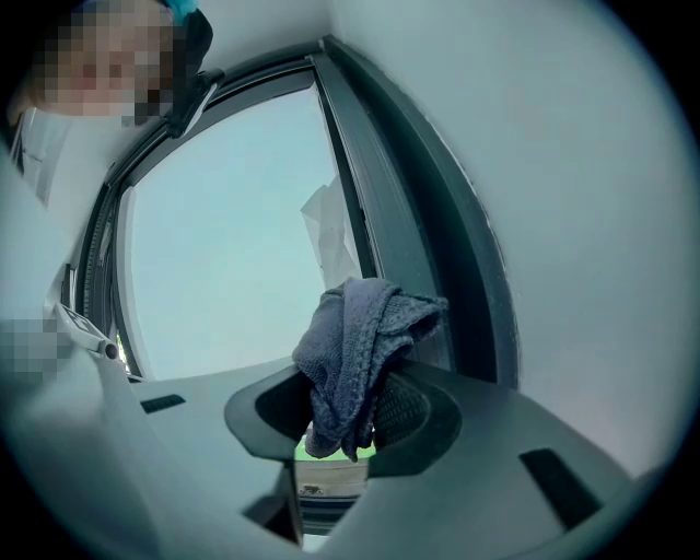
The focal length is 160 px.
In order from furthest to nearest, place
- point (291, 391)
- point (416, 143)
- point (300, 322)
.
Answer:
point (300, 322) → point (416, 143) → point (291, 391)

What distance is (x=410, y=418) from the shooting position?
0.060 m

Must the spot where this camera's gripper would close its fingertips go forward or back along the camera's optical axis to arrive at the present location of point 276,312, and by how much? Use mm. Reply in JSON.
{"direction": "forward", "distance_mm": 173}

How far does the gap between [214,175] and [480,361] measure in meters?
0.561

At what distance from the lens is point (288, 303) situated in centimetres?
27.8

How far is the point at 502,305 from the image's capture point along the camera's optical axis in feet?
0.221

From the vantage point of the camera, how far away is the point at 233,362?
282 mm

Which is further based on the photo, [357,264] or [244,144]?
[244,144]

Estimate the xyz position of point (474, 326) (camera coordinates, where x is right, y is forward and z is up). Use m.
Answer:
(0.085, 0.094, -0.034)

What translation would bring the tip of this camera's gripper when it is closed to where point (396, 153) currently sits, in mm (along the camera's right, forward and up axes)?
(43, 1, 148)

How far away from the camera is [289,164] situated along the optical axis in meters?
0.290

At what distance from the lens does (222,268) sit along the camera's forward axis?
292 millimetres

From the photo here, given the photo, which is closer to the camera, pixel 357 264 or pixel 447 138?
pixel 447 138

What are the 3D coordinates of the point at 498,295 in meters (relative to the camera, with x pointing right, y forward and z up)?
(0.078, 0.068, -0.010)

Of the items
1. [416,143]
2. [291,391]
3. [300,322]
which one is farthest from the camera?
[300,322]

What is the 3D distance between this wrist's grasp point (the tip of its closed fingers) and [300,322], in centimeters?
18.8

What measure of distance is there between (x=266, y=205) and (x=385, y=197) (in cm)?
27.6

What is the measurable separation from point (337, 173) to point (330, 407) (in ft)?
0.924

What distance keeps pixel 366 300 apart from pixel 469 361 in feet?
0.294

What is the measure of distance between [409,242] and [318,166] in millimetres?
281

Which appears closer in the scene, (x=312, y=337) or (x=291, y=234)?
(x=312, y=337)

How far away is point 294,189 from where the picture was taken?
28.7 centimetres

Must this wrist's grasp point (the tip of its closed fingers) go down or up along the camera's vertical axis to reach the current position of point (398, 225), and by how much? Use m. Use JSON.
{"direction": "up", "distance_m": 0.086}

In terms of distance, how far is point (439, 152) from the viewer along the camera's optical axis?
0.272 ft

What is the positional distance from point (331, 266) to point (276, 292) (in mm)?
135

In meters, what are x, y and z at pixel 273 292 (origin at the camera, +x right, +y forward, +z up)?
(-0.136, 0.281, -0.029)

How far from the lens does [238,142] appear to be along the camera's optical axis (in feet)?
0.980
